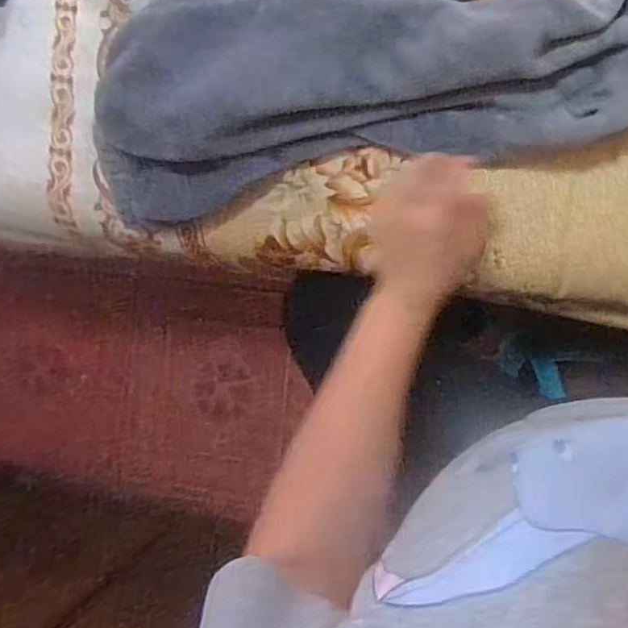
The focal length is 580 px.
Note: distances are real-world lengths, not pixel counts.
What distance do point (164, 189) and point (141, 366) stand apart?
74.3 cm

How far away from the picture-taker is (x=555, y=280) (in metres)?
0.519

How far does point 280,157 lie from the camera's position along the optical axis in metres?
0.559

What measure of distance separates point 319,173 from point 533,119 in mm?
212

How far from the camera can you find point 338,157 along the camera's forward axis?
553 millimetres

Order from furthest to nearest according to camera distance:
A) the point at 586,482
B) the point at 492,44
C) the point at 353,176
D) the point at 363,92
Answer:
1. the point at 353,176
2. the point at 363,92
3. the point at 492,44
4. the point at 586,482

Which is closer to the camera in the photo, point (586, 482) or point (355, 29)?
point (586, 482)

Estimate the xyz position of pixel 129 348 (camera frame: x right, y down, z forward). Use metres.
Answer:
(-0.340, 0.048, 1.270)

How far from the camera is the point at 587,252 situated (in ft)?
1.637

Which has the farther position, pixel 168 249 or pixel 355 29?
pixel 168 249

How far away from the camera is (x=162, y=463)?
1.273 m

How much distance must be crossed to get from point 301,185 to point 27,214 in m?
0.326

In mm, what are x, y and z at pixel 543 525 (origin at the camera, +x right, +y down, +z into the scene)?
(106, 93, 267)

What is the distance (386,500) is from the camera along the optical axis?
16.67 inches

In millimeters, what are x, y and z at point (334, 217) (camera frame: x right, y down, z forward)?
(23, -99, 572)

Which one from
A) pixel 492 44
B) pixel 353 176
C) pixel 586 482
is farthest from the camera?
pixel 353 176

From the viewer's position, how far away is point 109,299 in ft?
4.066

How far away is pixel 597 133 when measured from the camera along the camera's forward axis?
433mm

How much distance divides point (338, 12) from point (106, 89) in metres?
0.225

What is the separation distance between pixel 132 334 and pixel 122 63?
0.781 metres

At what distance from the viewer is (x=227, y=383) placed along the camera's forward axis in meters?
1.245

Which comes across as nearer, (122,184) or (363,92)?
(363,92)

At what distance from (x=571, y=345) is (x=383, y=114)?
0.559m
